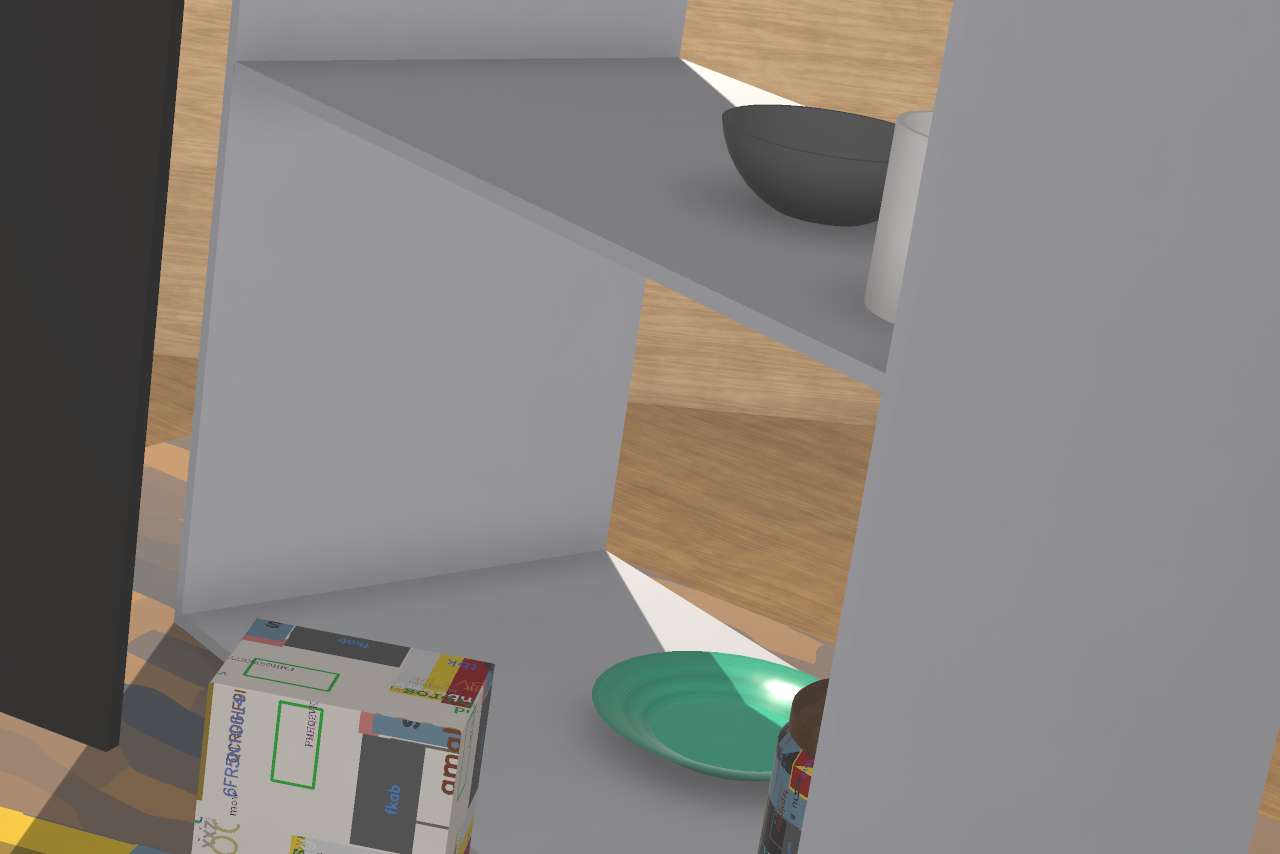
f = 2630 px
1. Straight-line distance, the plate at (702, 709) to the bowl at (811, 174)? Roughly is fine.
~0.4 m
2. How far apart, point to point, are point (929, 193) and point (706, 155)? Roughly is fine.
~0.3 m
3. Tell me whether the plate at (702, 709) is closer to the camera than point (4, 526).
no
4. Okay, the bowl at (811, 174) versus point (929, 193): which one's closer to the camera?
point (929, 193)
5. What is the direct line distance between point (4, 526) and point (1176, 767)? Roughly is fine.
~0.5 m
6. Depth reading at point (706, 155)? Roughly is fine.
~1.3 m
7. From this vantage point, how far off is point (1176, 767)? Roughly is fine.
~1.2 m
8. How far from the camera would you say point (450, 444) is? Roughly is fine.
~1.5 m
